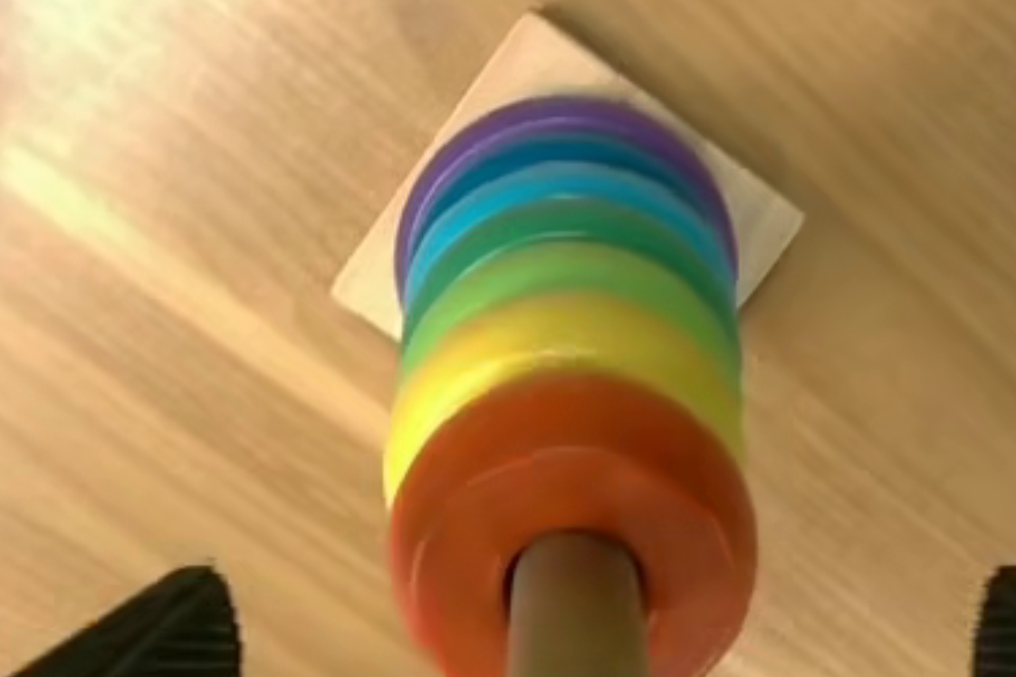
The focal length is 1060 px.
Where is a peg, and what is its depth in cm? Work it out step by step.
Position in the image: (574, 632)
Endpoints: (506, 672), (647, 672)
Size in pixels = 647 - 506 = 141 px
True size ≈ 1.3 cm
Depth = focal length * true size / size in pixels = 1060 * 1.3 / 141 = 9.8 cm
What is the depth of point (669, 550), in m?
0.123
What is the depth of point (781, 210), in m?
0.254
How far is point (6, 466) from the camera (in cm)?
28.4
